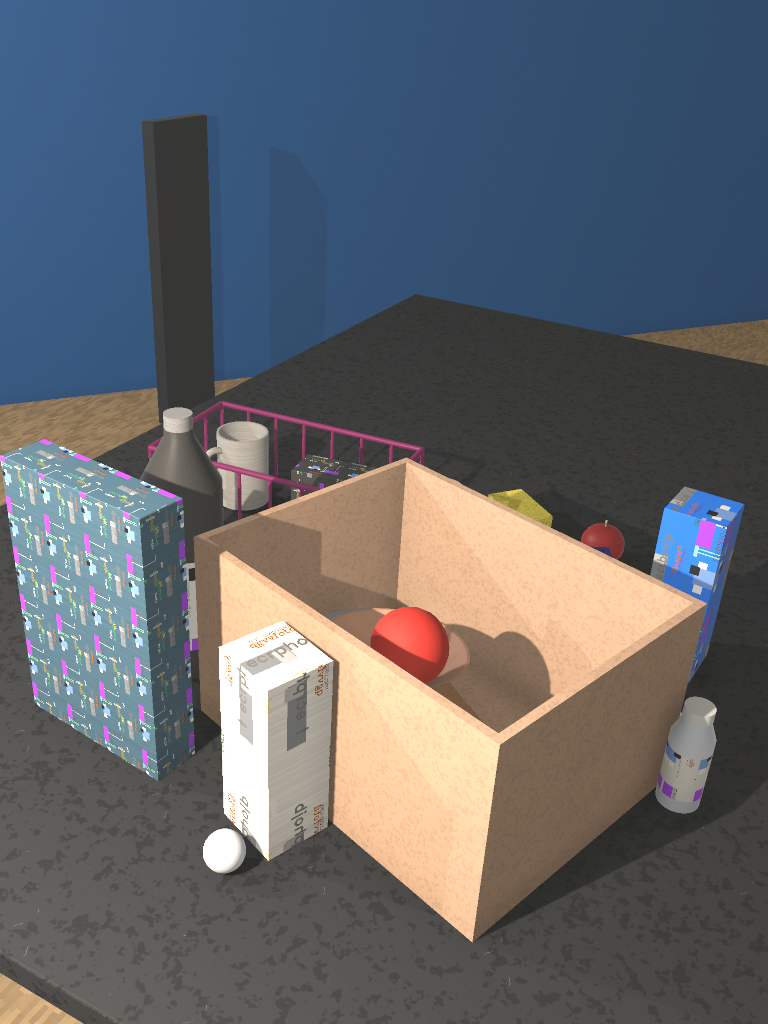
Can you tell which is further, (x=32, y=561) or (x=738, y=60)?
(x=738, y=60)

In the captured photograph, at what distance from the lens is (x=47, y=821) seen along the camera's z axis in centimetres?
95.8

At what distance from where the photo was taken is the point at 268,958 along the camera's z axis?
2.756 ft

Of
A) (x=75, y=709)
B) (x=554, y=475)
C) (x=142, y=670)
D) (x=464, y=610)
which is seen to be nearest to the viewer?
(x=142, y=670)

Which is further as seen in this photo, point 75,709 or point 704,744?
point 75,709

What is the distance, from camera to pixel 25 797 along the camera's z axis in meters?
0.98

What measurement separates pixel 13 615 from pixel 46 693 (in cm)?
20.5

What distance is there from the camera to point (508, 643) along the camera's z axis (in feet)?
3.77

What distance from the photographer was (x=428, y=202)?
3.85 m

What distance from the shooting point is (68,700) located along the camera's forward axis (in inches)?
41.66

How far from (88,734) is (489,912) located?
0.46 m

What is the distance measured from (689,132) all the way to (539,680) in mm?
3726

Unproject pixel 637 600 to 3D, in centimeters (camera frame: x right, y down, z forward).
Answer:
(25.0, 8.7, 99.5)

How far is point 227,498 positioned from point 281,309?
240.8 centimetres

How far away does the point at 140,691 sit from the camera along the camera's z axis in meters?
0.97

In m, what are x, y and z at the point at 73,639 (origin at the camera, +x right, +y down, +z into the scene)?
(-0.309, 0.127, 1.007)

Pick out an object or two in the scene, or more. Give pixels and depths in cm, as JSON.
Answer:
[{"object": "ball", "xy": [224, 851], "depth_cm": 89.5}, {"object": "mug", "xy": [245, 459], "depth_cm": 147.6}]

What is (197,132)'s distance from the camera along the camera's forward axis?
3.16 m
